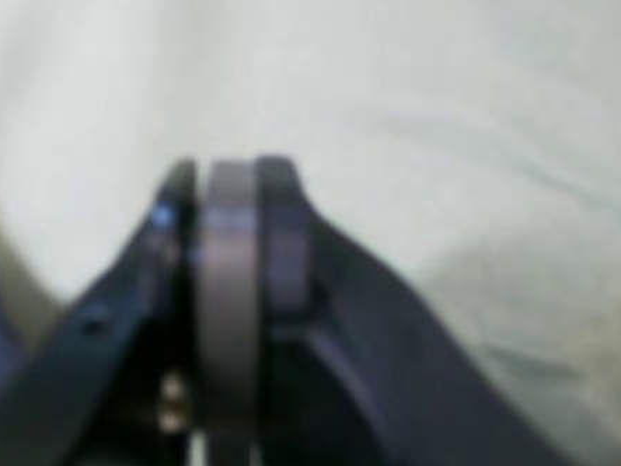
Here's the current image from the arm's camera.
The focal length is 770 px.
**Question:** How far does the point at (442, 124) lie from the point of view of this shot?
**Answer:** Approximately 7.1in.

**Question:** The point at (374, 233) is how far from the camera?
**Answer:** Approximately 6.9in.

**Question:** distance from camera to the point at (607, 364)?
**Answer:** Approximately 6.6in.

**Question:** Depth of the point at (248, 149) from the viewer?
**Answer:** Approximately 7.2in.

